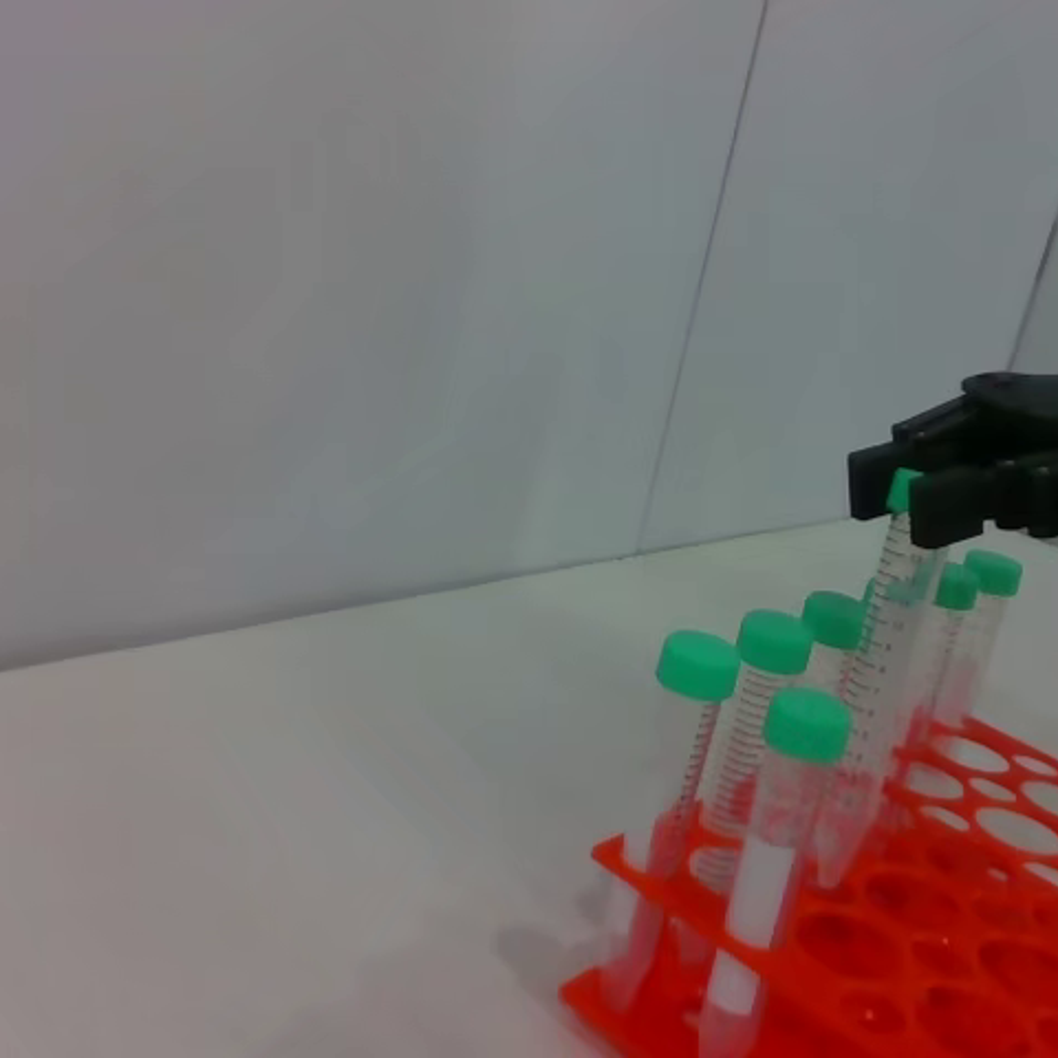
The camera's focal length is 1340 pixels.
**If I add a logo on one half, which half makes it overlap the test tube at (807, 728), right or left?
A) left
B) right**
B)

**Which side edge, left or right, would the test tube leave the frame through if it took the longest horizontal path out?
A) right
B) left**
B)

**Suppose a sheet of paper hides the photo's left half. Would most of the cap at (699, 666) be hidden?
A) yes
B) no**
B)

